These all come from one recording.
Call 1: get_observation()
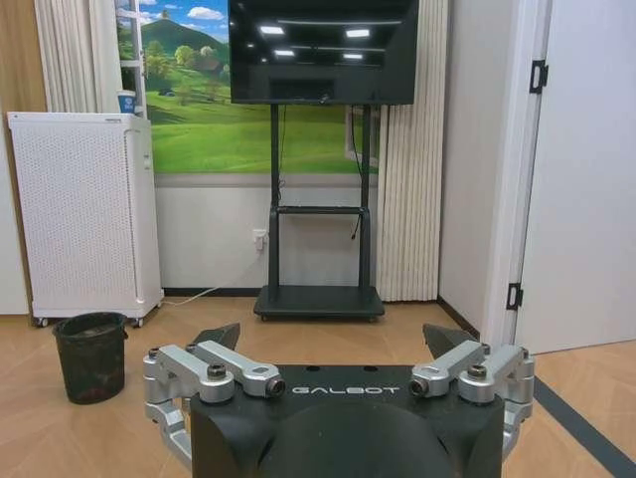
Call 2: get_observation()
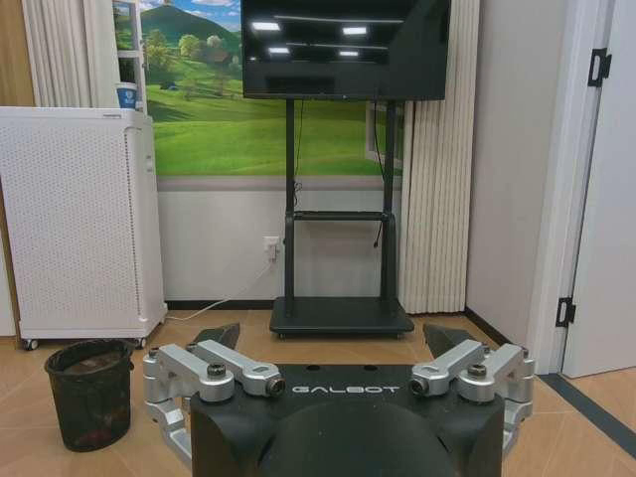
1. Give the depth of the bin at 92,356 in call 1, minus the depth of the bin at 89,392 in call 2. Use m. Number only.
0.22
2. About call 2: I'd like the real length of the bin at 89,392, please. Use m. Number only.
0.32
